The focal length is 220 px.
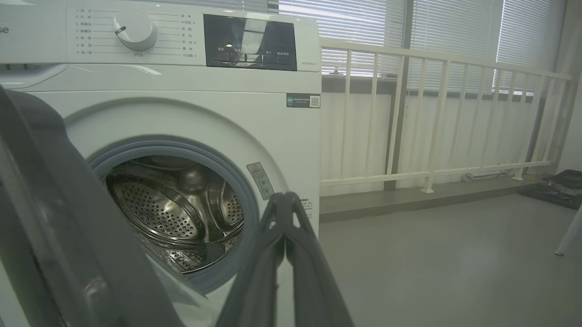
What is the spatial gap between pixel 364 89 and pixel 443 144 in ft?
2.275

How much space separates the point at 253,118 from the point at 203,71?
10.3 cm

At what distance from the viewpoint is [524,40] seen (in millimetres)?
1478

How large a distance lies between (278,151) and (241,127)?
0.077 meters

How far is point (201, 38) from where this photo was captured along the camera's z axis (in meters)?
0.336

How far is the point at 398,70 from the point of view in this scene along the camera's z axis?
1307mm

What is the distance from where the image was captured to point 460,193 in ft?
4.893

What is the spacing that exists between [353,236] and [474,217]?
0.777 metres

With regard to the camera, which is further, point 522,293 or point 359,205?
point 359,205

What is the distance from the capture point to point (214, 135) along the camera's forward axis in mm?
379

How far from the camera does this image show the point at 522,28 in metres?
1.453

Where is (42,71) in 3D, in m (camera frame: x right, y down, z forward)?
(-0.336, -0.116, 0.284)

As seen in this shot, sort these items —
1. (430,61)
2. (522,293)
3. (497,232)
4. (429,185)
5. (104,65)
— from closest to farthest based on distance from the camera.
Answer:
(104,65)
(522,293)
(497,232)
(430,61)
(429,185)

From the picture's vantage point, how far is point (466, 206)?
145.6 cm

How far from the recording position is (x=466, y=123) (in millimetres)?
1487

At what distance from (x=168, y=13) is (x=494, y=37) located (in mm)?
1969

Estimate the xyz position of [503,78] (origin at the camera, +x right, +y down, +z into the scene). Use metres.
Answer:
(1.413, -0.525, 1.440)

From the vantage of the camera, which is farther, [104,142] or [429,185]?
[429,185]

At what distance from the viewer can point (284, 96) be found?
38.5 cm

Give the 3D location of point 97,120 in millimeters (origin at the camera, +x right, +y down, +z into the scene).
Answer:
(-284, -54, 323)

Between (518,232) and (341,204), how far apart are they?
925mm

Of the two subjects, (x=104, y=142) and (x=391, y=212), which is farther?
(x=391, y=212)

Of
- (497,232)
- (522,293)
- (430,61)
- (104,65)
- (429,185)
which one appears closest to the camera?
(104,65)
